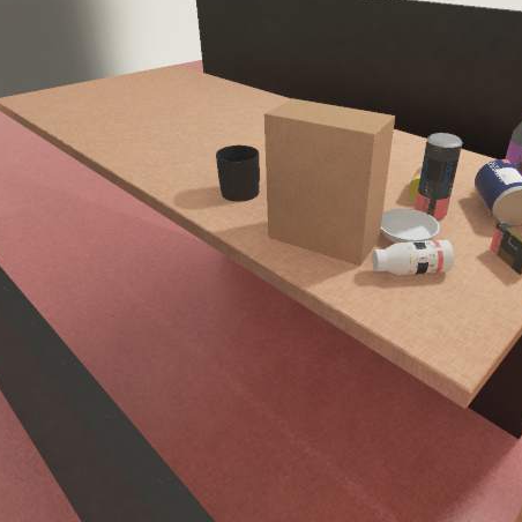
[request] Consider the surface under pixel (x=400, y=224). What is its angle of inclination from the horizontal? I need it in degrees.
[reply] 2
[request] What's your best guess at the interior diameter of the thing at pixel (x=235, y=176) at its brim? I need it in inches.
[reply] 2.8
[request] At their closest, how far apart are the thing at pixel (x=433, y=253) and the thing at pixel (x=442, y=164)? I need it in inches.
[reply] 4.3
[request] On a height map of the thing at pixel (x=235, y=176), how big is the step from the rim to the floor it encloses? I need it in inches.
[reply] 2.9
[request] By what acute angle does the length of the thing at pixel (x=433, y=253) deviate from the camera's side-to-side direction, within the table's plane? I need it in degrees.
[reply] 3
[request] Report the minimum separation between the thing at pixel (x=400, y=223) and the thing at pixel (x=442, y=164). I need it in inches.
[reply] 0.4
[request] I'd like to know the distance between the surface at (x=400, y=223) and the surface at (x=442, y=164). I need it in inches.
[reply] 4.5
